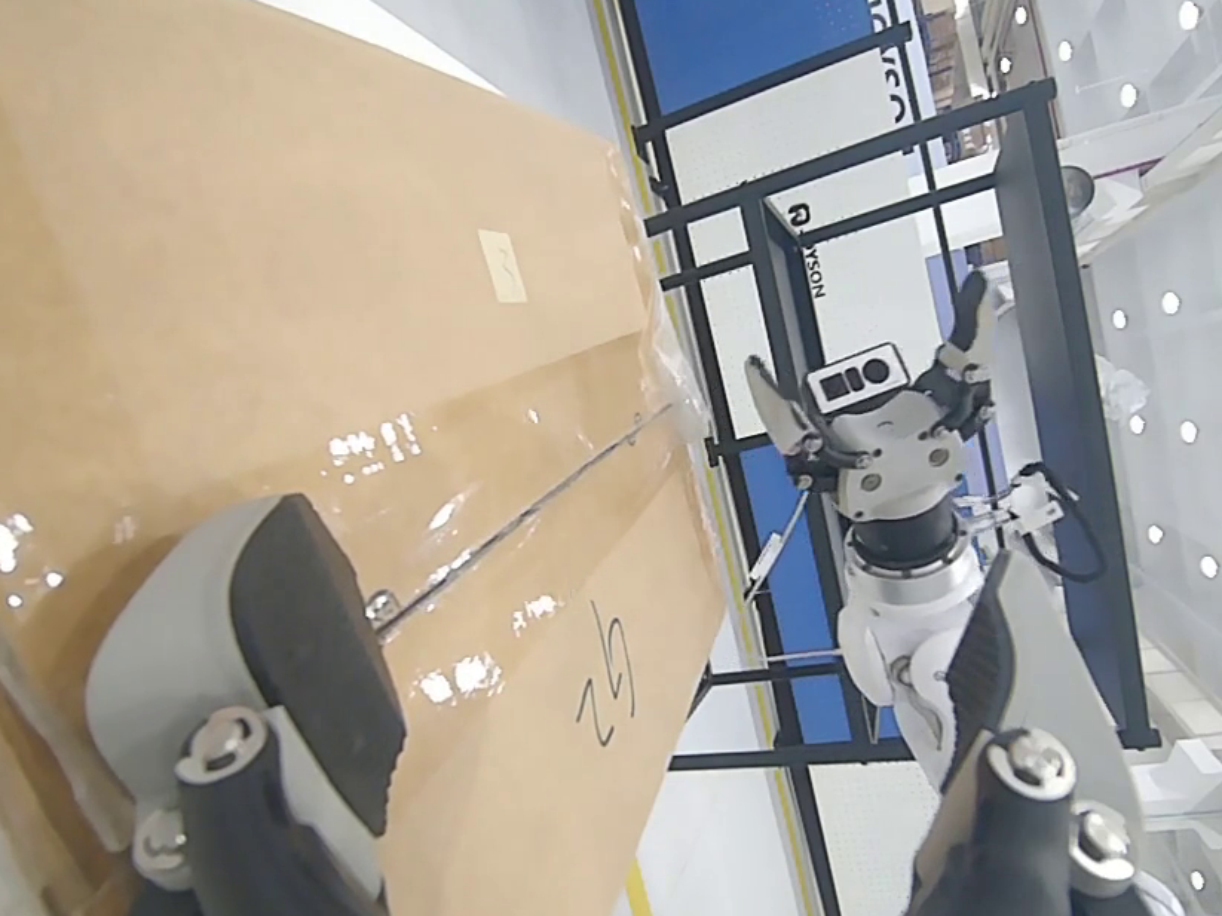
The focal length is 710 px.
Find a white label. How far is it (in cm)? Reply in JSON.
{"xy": [501, 254], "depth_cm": 24.8}
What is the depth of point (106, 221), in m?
0.120
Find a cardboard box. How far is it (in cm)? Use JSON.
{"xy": [98, 248], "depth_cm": 11.7}
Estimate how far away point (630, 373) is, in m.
0.355
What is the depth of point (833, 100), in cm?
275.3
